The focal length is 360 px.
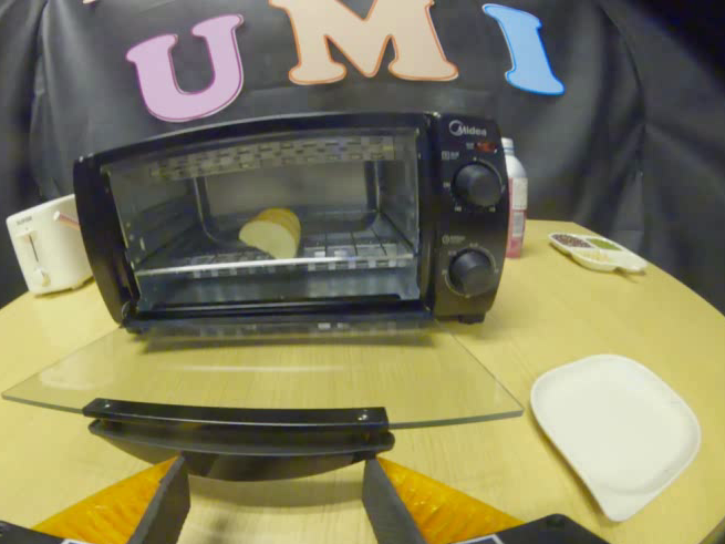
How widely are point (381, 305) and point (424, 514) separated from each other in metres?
0.221

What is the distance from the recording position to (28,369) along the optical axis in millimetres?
252

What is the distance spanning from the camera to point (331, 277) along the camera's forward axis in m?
0.315

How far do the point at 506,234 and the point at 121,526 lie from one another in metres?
0.310

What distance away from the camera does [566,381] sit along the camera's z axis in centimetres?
23.8

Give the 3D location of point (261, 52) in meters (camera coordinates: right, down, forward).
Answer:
(-0.169, -0.543, 0.611)

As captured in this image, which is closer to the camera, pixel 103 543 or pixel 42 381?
pixel 103 543

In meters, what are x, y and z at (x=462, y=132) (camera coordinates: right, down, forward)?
(0.078, -0.118, 0.244)

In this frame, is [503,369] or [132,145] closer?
[132,145]

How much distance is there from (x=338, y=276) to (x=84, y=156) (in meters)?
0.251

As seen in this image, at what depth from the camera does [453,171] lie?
0.833 ft

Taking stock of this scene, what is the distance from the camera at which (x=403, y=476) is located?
115 mm

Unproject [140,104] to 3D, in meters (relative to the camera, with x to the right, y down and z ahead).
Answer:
(-0.474, -0.480, 0.647)

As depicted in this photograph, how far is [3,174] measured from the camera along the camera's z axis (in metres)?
0.553

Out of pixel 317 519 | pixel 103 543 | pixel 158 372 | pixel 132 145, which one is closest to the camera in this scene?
pixel 103 543

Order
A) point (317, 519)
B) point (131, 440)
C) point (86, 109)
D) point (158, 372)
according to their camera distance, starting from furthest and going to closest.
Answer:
point (86, 109) → point (158, 372) → point (317, 519) → point (131, 440)

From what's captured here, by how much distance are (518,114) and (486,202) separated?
612 millimetres

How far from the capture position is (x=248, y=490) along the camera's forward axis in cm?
16.1

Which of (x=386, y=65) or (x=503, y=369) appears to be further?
(x=386, y=65)

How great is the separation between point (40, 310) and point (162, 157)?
0.371 m

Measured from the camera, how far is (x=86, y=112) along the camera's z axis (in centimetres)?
63.1

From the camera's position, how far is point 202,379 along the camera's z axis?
0.257 meters

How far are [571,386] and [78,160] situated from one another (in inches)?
17.33
